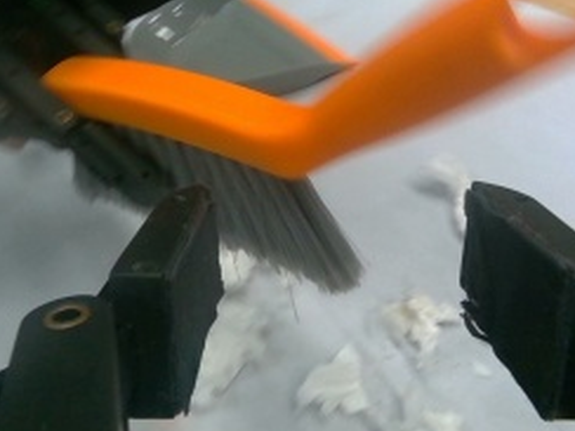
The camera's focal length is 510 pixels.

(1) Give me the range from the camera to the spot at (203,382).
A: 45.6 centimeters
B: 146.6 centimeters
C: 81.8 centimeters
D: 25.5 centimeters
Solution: D
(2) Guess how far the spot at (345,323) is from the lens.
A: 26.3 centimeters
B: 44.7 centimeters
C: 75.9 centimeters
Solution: A
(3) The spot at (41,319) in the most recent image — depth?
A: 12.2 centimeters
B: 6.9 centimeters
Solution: B
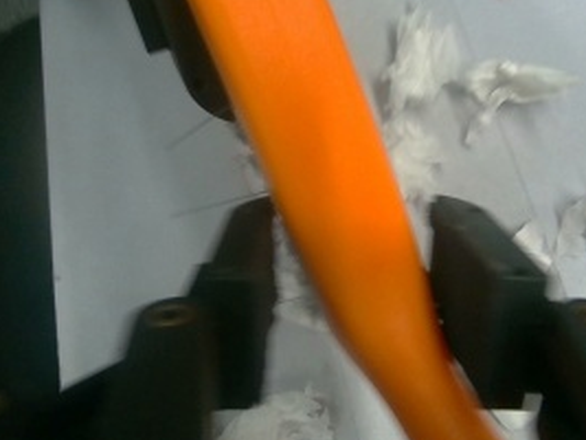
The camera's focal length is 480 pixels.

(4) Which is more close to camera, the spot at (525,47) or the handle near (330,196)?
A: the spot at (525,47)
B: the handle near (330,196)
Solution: B
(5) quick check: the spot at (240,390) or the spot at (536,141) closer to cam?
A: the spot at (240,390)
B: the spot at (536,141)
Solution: A
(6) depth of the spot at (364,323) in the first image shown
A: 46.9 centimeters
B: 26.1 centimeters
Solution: B
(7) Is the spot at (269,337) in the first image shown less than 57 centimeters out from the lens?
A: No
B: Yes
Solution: B
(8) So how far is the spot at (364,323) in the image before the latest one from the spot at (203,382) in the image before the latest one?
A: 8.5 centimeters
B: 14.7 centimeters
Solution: A
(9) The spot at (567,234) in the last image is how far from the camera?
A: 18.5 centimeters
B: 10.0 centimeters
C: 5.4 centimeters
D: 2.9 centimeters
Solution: A
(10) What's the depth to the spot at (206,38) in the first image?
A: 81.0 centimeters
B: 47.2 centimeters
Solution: B
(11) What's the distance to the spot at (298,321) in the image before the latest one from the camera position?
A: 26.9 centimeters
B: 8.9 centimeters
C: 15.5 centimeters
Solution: A
